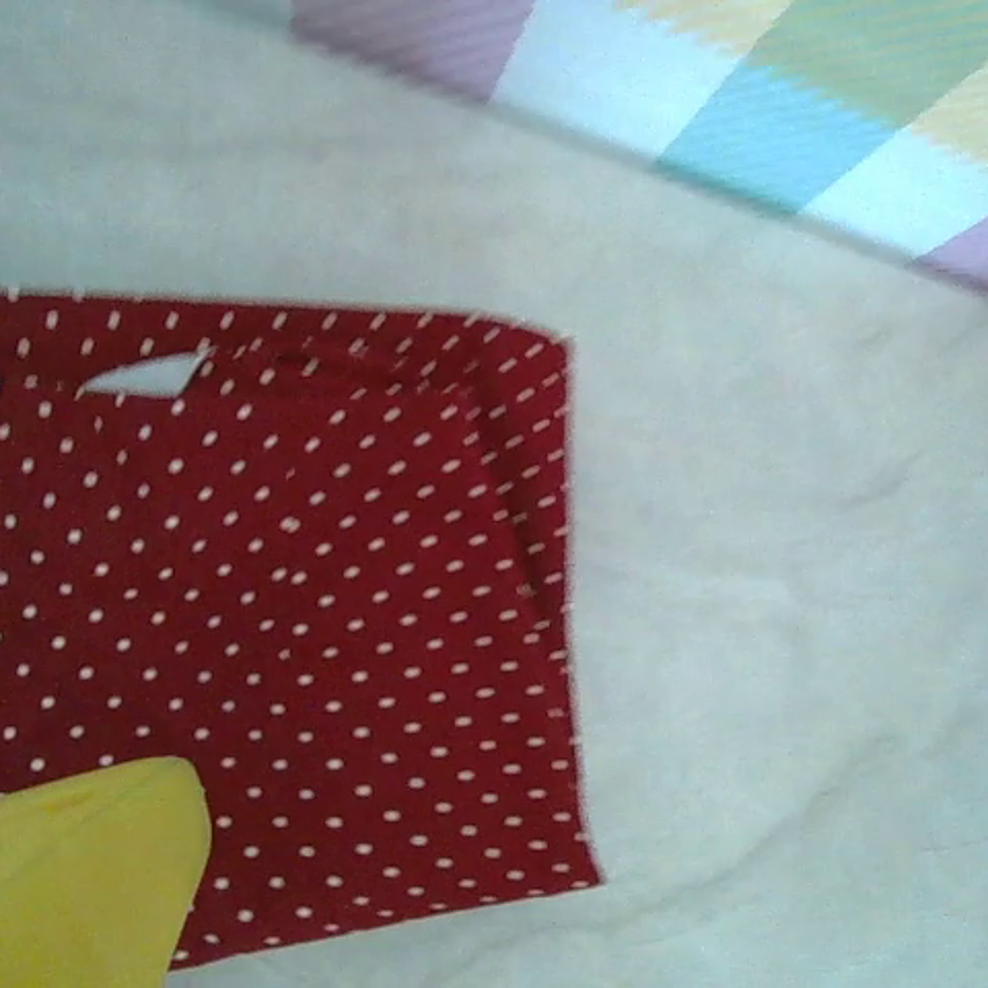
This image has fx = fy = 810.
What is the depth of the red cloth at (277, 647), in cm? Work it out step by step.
Physical span ≈ 20.4 cm
Edges: (277, 307), (277, 943)
Apparent span = 943 - 307 = 636 px
Depth = focal length × physical span / apparent span = 810 × 20.4 / 636 = 26.0 cm
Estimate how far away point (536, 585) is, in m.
0.296
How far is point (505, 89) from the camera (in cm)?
36.4
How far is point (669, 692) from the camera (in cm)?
36.1
